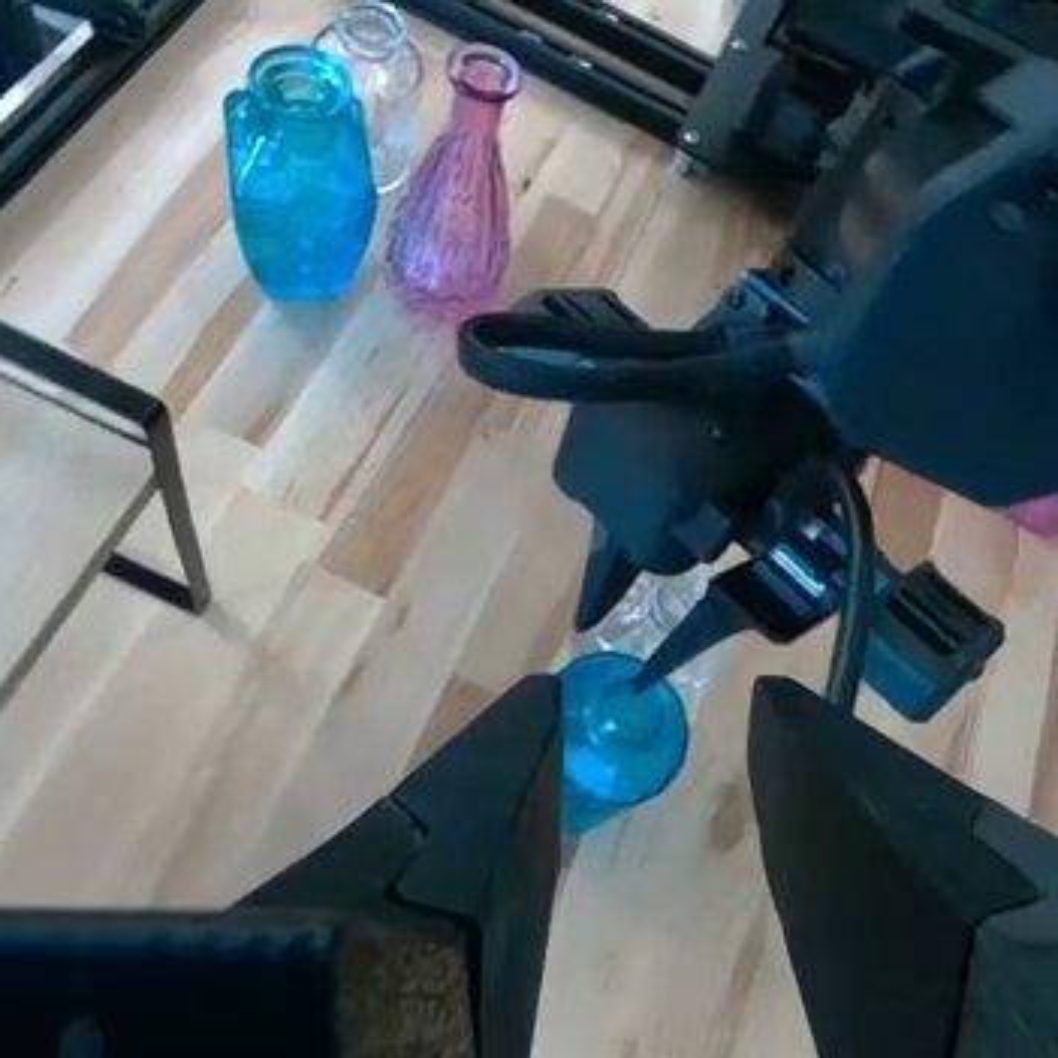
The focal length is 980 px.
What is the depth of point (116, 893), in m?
0.400
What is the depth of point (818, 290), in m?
0.252
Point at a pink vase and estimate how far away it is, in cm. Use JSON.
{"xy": [450, 221], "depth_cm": 50.5}
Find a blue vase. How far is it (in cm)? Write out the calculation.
Location: (296, 134)
Endpoints: (232, 177), (370, 167)
Apparent size = sqrt((370 - 232)^2 + (177 - 167)^2) = 138 px
True size: about 6.4 cm
Distance from the camera = focal length * true size / apparent size = 980 * 6.4 / 138 = 45.4 cm
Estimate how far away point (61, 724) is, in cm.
42.0
